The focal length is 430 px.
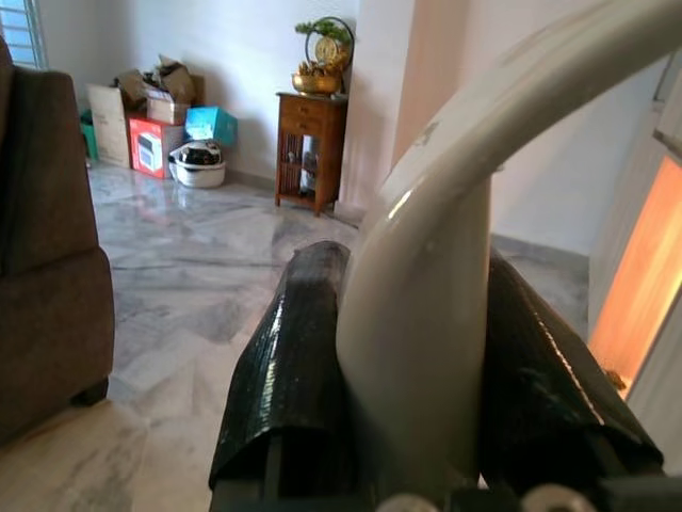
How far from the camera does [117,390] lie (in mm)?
1151

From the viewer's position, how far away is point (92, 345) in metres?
0.98

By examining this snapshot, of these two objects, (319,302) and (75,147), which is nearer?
(319,302)

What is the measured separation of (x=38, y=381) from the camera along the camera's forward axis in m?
0.89

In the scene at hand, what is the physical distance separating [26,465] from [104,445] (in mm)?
145

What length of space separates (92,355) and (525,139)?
1140mm

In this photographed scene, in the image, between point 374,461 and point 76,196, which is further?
point 76,196

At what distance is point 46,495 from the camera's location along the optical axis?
0.86 metres

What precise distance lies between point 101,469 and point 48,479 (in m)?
0.10

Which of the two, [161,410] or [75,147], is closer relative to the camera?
[75,147]

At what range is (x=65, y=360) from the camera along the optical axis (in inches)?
36.72

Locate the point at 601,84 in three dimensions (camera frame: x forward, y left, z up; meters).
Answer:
(0.062, -0.037, 0.024)

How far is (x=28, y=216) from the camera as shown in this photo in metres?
0.82

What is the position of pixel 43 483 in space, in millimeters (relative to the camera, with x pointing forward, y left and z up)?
(886, 611, -479)

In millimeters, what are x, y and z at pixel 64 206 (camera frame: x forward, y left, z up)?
(866, 557, 88)

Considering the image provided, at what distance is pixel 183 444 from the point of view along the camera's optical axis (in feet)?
3.32

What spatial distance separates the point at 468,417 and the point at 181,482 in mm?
1039

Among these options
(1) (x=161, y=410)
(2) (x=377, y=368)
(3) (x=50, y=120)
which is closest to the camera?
(2) (x=377, y=368)

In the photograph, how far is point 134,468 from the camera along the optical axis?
36.95 inches

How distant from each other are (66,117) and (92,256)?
0.937ft

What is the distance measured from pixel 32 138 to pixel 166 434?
710 millimetres

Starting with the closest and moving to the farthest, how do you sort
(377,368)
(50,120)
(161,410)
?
(377,368) < (50,120) < (161,410)

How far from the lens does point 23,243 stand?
82.2cm
